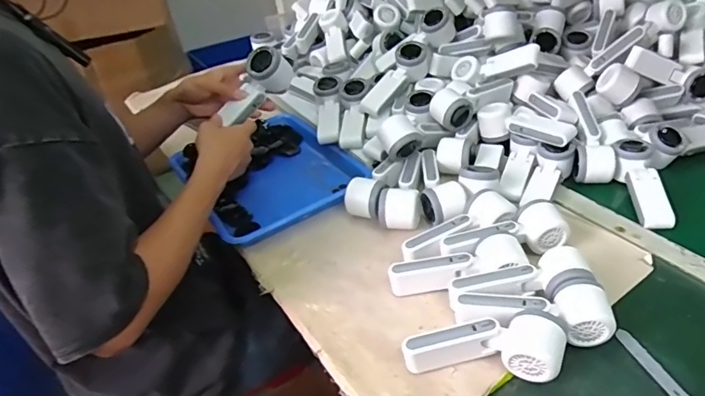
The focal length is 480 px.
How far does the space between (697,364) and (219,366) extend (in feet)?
2.034

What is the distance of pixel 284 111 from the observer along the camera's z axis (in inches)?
41.96

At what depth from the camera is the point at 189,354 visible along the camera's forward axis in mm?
719

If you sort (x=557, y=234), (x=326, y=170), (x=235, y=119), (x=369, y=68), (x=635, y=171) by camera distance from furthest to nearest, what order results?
(x=369, y=68)
(x=326, y=170)
(x=235, y=119)
(x=635, y=171)
(x=557, y=234)

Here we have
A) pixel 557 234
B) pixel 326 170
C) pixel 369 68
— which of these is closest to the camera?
pixel 557 234

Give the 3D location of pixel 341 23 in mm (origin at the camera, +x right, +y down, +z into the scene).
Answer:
(-17, -392, 1123)

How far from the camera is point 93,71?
6.277 ft

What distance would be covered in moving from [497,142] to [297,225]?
1.208ft

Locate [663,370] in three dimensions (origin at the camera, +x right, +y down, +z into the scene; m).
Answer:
(0.322, 0.178, 0.458)

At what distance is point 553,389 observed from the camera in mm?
468

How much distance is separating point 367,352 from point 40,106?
0.397 m

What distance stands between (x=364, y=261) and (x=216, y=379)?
11.34 inches

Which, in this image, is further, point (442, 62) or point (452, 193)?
point (442, 62)

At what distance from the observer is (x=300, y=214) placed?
741 millimetres

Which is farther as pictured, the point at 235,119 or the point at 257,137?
the point at 257,137

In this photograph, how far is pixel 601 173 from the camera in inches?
27.86

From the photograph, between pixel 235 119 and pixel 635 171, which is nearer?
pixel 635 171

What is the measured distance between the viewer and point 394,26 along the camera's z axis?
1.065 meters

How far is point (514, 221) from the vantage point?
618 mm

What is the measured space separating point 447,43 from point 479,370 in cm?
67.4

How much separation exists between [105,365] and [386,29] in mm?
806

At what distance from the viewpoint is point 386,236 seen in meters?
0.706

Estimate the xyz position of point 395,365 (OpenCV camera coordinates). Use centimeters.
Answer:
(5.0, 18.4, 52.2)
